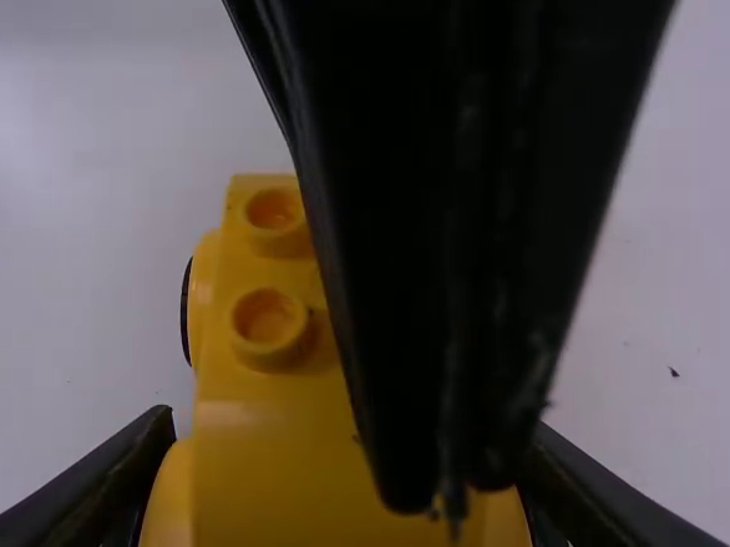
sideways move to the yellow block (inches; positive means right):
-0.3
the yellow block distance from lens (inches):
2.4
